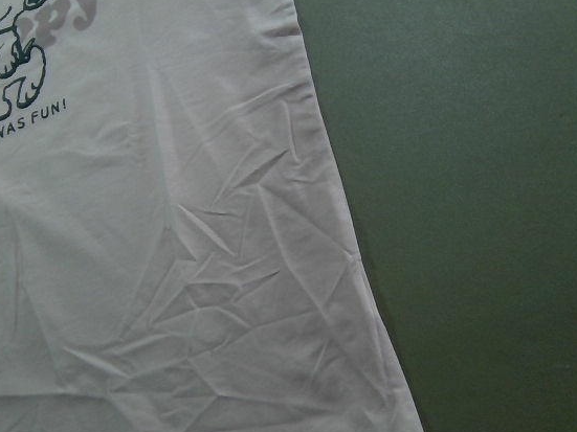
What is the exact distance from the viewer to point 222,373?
0.920 ft

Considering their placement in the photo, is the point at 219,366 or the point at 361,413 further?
the point at 219,366

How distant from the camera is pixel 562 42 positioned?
26.5 centimetres

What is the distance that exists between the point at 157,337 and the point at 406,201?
0.170 meters

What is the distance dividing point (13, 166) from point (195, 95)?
0.159 metres

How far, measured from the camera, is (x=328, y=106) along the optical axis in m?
0.301

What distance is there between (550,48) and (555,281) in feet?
0.426

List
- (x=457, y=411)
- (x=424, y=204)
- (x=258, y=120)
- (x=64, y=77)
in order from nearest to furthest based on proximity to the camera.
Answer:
1. (x=457, y=411)
2. (x=424, y=204)
3. (x=258, y=120)
4. (x=64, y=77)

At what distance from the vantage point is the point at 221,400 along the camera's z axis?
0.277 metres

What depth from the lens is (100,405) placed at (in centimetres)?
29.9

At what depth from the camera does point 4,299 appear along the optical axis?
342 mm

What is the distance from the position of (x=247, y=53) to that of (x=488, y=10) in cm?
15.4

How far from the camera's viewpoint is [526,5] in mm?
277

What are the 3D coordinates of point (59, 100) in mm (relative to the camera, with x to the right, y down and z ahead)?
(-178, -90, 375)

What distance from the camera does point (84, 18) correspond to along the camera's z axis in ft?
1.274

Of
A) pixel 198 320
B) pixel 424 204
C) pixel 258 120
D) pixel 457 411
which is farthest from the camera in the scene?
pixel 258 120

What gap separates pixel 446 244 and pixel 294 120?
0.120m

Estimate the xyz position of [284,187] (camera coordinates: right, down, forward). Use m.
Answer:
(-0.003, -0.017, 0.296)

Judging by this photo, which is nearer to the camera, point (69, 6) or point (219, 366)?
point (219, 366)

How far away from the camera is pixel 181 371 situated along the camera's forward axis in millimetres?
288

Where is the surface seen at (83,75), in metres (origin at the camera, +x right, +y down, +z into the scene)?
(-0.159, -0.109, 0.373)

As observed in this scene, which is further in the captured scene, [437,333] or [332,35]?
[332,35]

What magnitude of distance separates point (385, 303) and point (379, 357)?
1.09 inches
